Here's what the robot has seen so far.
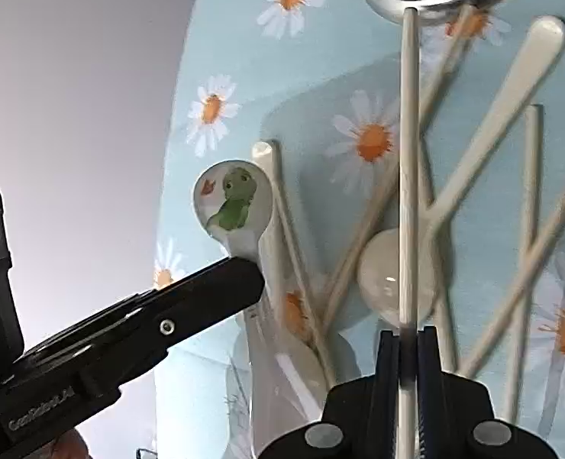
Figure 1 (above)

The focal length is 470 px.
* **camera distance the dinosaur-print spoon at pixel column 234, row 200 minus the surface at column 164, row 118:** -1412 millimeters
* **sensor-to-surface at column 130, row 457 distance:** 1347 millimeters
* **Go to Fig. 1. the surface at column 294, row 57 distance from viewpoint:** 278 millimeters
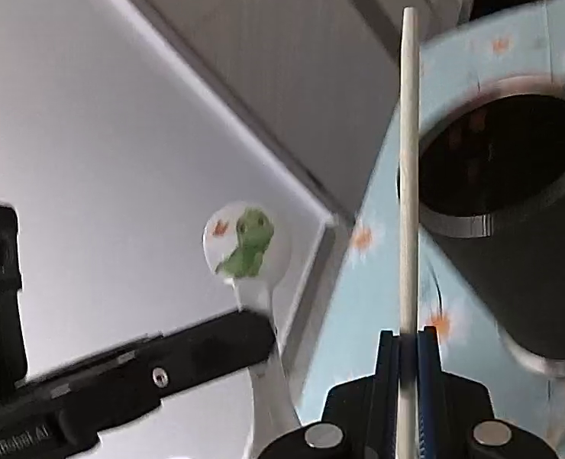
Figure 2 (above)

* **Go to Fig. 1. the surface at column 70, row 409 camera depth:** 130 millimeters
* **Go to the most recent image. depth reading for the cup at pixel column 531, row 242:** 175 millimeters
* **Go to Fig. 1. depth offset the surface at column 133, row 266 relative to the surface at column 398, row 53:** 1307 millimeters
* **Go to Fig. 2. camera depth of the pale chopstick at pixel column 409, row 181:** 125 millimeters
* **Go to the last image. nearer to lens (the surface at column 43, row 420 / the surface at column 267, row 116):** the surface at column 43, row 420
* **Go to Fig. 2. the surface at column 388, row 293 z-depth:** 422 millimeters
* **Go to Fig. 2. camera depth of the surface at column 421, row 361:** 102 millimeters
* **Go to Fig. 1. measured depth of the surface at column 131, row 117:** 1494 millimeters
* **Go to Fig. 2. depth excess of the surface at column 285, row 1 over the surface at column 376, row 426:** 1213 millimeters
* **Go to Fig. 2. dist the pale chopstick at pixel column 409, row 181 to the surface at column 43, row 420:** 128 millimeters
